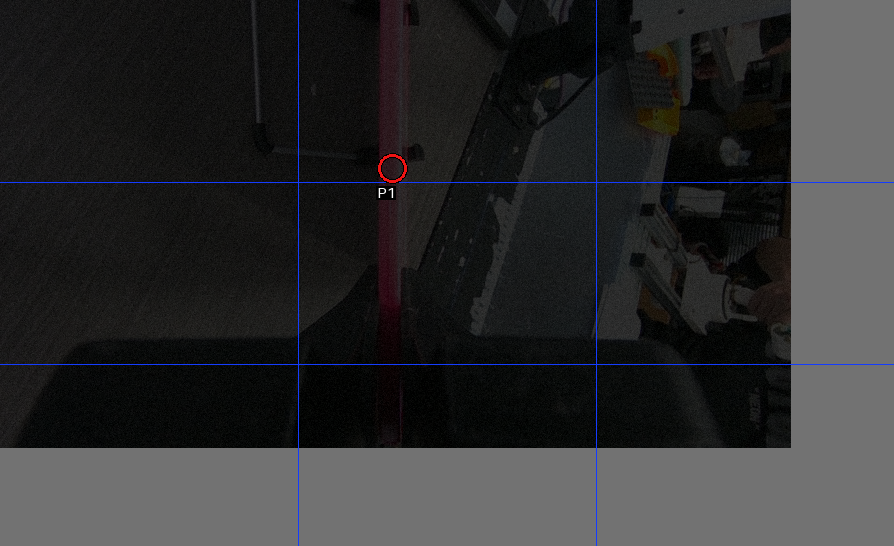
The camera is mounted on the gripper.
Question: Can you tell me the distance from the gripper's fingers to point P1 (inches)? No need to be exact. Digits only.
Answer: 2

